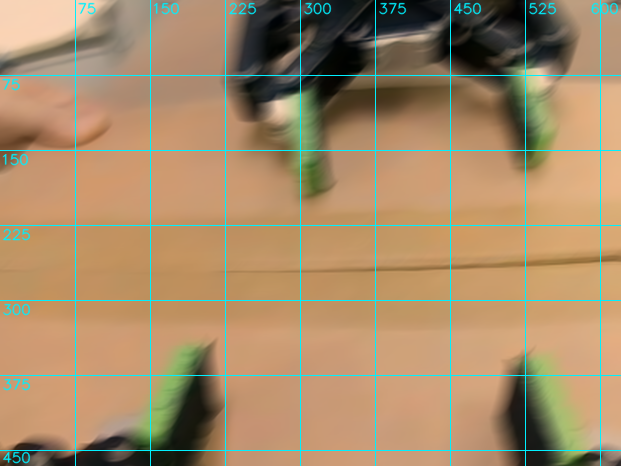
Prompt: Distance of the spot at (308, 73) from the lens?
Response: 8.7 inches.

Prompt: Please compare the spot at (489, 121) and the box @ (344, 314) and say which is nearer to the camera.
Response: The box @ (344, 314).

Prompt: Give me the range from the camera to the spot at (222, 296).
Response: 7.4 inches.

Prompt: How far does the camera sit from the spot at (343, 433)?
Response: 5.8 inches.

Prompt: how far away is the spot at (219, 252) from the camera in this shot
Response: 8.1 inches.

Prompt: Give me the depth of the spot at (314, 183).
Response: 8.5 inches.

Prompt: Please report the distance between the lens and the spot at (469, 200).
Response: 8.0 inches.

